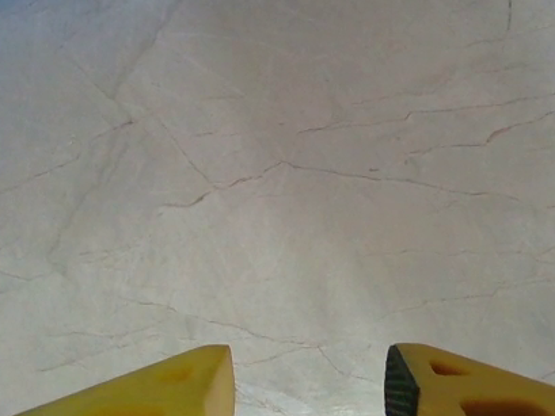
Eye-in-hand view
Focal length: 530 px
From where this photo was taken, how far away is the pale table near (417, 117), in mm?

It's roughly 226 mm from the lens.

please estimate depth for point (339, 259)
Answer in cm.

That's 24.3 cm.

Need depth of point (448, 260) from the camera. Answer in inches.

9.0 in.

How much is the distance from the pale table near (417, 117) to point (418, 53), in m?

My estimate is 0.028 m.

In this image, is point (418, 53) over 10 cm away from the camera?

yes

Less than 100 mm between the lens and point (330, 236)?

no

